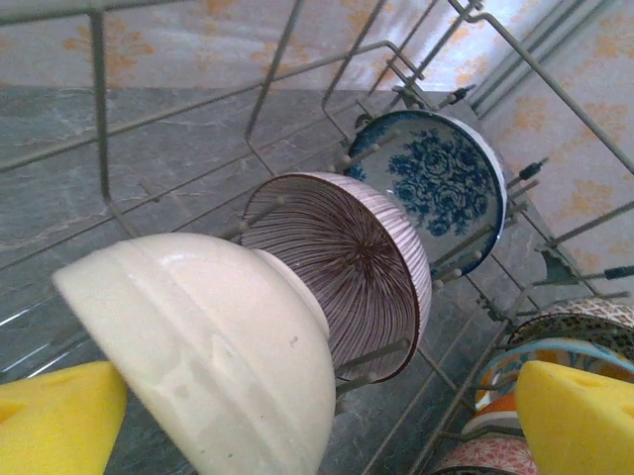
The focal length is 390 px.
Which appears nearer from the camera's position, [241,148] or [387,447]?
[387,447]

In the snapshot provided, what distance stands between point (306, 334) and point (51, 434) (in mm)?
59

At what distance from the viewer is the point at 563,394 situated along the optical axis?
7.7 cm

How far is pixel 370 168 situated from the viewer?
0.28m

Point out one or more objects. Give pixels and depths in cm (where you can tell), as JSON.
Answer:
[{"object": "white bowl", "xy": [218, 346], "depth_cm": 8.6}, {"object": "blue-flowered bowl", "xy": [436, 178]}, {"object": "brown-striped bowl", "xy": [347, 267]}]

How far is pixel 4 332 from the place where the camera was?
0.21m

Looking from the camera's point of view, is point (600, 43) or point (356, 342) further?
point (600, 43)

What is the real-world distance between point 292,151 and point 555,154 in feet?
1.24

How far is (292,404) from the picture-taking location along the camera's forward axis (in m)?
0.09

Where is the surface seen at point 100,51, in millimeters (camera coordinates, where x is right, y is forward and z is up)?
(-83, 144, 69)

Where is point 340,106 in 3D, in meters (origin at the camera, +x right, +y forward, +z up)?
(0.021, 0.423, 0.140)

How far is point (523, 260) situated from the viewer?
431 millimetres

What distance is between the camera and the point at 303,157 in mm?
365

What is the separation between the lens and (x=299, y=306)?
11.1 cm

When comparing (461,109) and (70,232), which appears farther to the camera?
(461,109)

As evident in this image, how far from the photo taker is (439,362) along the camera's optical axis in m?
0.32

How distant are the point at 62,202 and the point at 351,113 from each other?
0.29 meters

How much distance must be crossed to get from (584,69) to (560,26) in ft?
0.20
